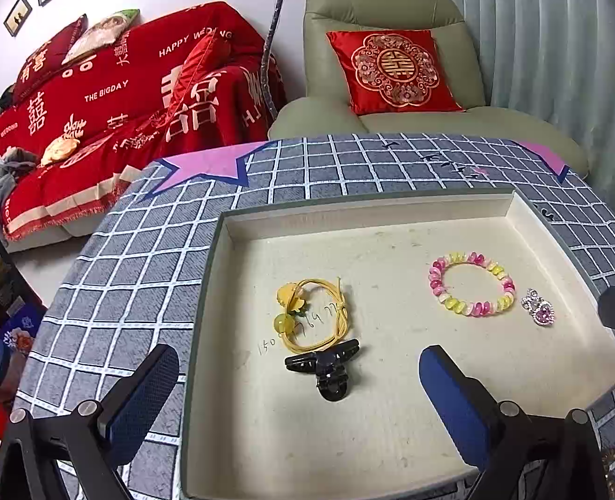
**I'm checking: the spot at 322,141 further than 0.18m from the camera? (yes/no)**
yes

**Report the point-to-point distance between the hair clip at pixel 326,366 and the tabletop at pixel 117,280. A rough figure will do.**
about 0.22m

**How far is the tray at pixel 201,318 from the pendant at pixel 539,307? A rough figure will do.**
about 0.24m

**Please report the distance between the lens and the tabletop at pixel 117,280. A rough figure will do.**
about 0.23m

